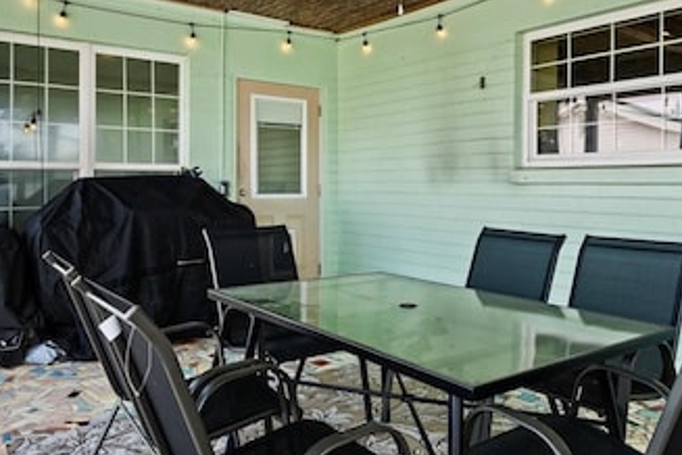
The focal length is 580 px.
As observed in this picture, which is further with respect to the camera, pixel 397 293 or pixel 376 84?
pixel 376 84

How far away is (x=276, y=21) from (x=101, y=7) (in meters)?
1.61

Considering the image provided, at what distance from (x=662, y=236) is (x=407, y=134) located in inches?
93.6

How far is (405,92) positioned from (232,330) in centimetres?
307

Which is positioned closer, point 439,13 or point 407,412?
point 407,412

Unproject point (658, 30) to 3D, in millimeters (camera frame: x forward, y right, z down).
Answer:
(3555, 2026, -1263)

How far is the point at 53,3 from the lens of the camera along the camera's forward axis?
179 inches

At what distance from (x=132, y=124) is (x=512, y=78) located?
3234 mm

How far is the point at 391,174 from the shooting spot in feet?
18.0

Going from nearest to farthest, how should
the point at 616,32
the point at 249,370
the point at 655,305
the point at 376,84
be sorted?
1. the point at 249,370
2. the point at 655,305
3. the point at 616,32
4. the point at 376,84

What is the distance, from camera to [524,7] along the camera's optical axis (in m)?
4.19

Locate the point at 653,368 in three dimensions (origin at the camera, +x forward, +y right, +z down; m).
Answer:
(2.50, 1.34, 0.59)

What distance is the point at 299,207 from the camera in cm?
600

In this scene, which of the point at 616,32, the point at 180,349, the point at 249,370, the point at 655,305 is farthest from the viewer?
the point at 180,349

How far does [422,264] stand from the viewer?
5190 millimetres

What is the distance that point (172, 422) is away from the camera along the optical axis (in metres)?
1.47

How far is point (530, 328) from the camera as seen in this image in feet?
6.77

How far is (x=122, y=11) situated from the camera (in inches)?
190

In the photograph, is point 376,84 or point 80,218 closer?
point 80,218

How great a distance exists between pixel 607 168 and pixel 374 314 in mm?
2322

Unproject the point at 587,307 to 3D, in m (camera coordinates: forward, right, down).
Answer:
(2.66, 1.12, 0.36)

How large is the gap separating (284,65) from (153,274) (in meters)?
2.57

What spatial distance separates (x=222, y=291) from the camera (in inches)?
109
